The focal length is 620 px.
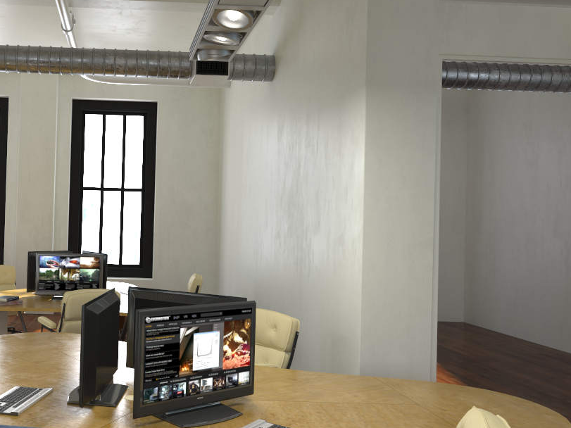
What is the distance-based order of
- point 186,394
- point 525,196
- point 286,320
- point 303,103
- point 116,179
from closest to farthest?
point 186,394, point 286,320, point 303,103, point 525,196, point 116,179

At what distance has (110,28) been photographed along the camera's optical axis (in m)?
8.55

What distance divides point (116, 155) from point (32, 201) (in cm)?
827

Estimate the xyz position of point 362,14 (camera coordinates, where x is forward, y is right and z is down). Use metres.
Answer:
(5.03, 0.57, -1.52)

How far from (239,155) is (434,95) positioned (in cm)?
491

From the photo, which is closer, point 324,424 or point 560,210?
point 324,424

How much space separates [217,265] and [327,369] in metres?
6.02

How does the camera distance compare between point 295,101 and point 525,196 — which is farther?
point 525,196

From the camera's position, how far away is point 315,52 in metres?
6.16

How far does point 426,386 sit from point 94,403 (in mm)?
2082

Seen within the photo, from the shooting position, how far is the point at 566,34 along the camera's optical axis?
5337 millimetres

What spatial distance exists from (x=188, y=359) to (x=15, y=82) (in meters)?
9.30

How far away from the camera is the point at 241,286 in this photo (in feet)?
30.2

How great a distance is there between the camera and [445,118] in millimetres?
12739

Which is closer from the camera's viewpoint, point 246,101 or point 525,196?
point 246,101

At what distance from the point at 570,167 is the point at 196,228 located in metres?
5.84

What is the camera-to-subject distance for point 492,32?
5.19m

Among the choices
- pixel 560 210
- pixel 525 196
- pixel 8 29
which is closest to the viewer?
pixel 8 29

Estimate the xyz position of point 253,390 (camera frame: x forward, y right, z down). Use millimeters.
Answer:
(3415, -172, 950)

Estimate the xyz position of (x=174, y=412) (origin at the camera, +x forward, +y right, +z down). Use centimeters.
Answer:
(304, -54, 98)

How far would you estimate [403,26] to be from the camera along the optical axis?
501cm

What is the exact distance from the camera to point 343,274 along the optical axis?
526cm

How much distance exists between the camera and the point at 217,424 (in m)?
3.01
